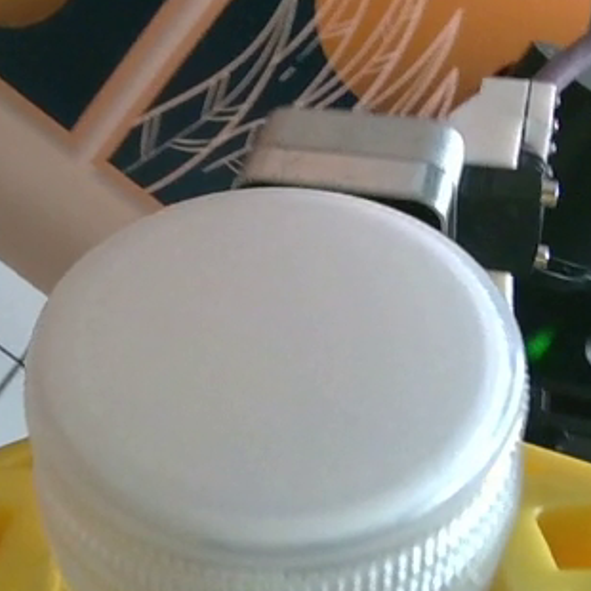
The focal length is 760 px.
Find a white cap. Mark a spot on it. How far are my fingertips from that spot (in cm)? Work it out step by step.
Where the fingertips would meet: at (268, 463), depth ≈ 9.4 cm
White cap: at (275, 384), depth ≈ 6.2 cm
Ahead = object depth - fingertip depth = 6.2 - 9.4 = -3.2 cm
Right of the fingertips ≈ 0.0 cm
Down from the fingertips ≈ -1.8 cm
Distance = √(ahead² + right² + down²) = √((-3.2)² + 0.0² + (-1.8)²) = 3.7 cm
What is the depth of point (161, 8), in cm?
65.4
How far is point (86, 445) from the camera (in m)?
0.06
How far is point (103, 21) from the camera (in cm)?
66.3
